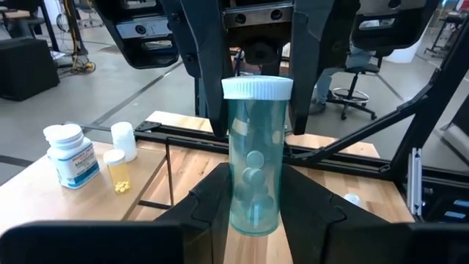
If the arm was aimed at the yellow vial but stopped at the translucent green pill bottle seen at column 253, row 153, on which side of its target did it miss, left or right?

Right

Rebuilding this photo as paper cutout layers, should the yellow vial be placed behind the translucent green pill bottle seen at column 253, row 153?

Yes

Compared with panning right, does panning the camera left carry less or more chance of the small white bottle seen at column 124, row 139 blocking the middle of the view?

More

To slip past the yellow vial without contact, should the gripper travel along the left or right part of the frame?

Right

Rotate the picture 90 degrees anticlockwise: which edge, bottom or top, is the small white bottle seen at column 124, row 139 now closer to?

Bottom

